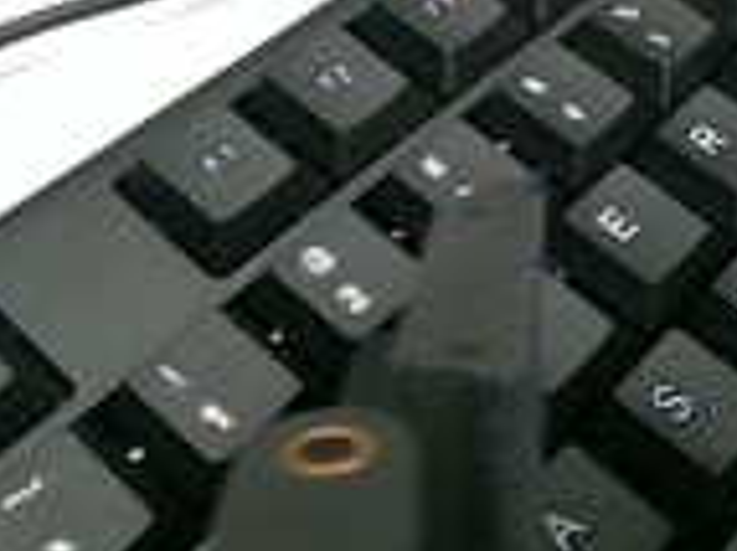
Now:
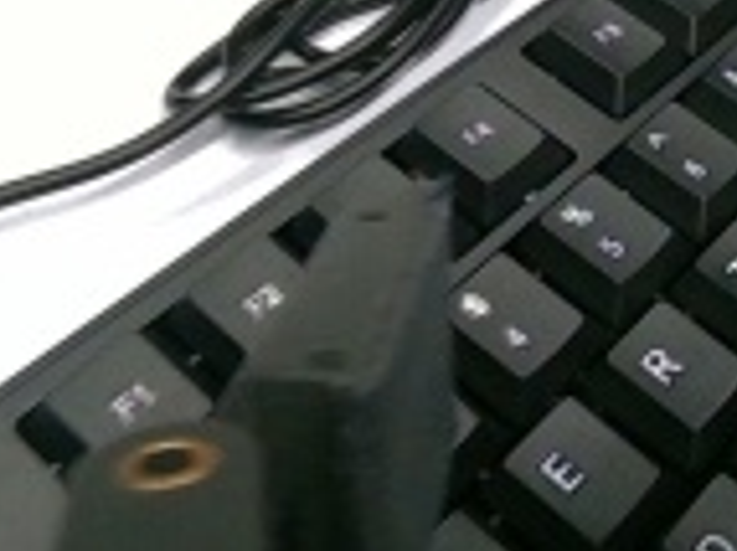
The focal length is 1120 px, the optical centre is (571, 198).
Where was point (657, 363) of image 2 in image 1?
[704, 137]
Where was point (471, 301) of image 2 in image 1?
[531, 82]
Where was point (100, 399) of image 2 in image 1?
[190, 157]
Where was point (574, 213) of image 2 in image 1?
[623, 11]
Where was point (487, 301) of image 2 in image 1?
[544, 82]
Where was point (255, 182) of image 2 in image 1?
out of view
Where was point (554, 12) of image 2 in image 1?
out of view
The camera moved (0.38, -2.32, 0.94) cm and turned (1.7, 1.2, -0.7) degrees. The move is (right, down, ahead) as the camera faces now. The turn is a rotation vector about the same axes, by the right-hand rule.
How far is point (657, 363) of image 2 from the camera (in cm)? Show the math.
Same point in image 1: (704, 137)
Lens distortion: small
Without the rotation = (704, 137) rotated by (-1.7, -1.2, 0.7) degrees = (681, 172)
Shift in y = 172 - 363 = -191 px
Pixels from centre = 172 - 198 = -26 px
Depth = (focal length * move down - pixels from centre * move ahead) / shift = (1120 * (-2.32) - (-26) * 0.94) / (-191) = (-2598.4 - (-24.44)) / (-191) = -2573.96 / (-191) = 13.5 cm
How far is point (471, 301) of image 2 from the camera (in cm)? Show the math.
Same point in image 1: (531, 82)
Lens distortion: small
Without the rotation = (531, 82) rotated by (-1.7, -1.2, 0.7) degrees = (509, 115)
Shift in y = 115 - 301 = -186 px
Pixels from centre = 115 - 198 = -83 px
Depth = (focal length * move down - pixels from centre * move ahead) / shift = (1120 * (-2.32) - (-83) * 0.94) / (-186) = (-2598.4 - (-78.02)) / (-186) = -2520.38 / (-186) = 13.6 cm
